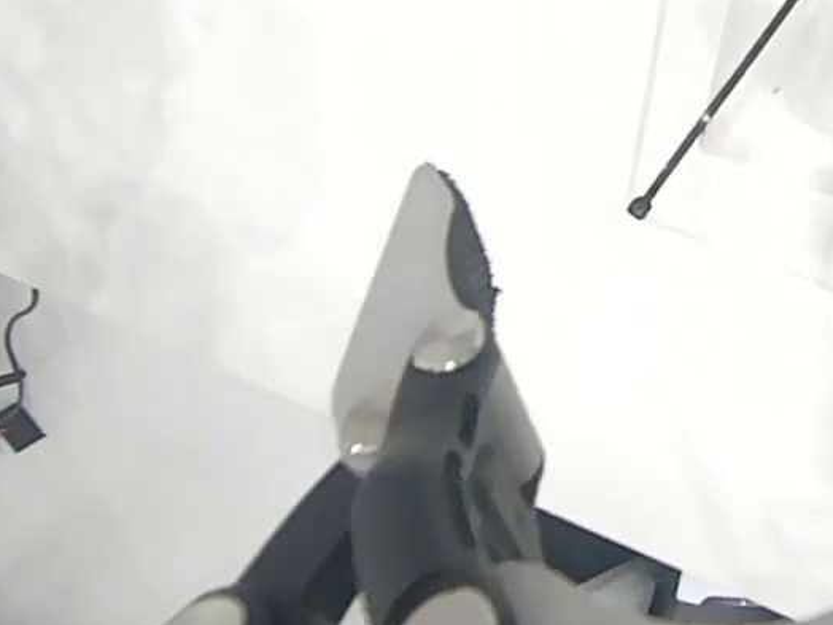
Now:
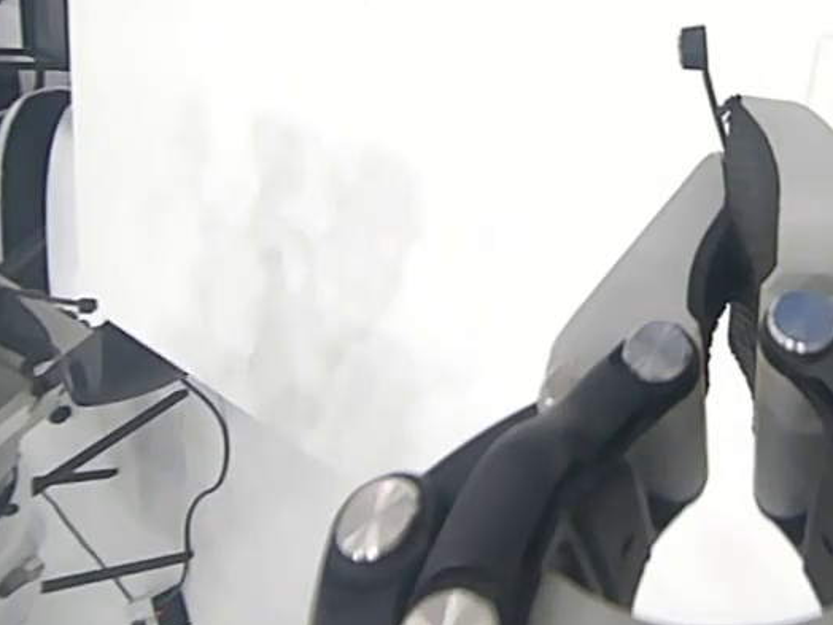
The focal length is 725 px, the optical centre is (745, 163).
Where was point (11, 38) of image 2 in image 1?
out of view
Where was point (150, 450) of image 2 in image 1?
out of view
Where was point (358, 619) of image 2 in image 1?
on the gripper
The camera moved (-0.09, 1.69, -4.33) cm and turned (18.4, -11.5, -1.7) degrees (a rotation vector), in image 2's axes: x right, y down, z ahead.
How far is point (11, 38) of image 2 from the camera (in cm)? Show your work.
Match in image 1: out of view, so can't triangulate
Estimated depth ≈ 212.8 cm
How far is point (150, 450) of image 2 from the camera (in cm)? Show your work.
Match in image 1: out of view, so can't triangulate
Estimated depth ≈ 220.3 cm
